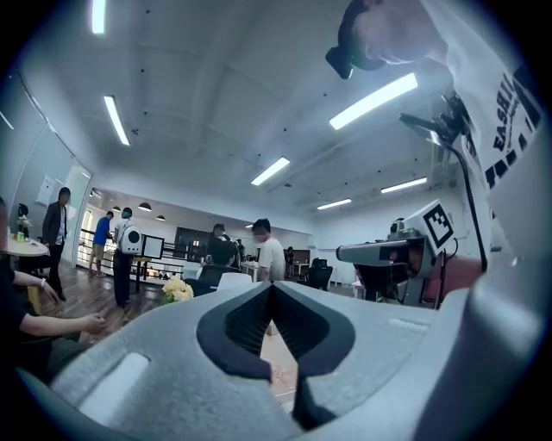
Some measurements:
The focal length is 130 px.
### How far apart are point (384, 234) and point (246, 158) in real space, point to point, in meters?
4.98 meters

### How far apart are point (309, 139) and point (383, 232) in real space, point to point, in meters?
3.82 meters

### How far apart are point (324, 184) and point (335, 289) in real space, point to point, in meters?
3.55 meters

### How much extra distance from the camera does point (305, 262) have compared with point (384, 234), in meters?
2.34 meters

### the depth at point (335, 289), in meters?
3.84 meters

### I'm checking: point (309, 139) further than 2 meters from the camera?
yes

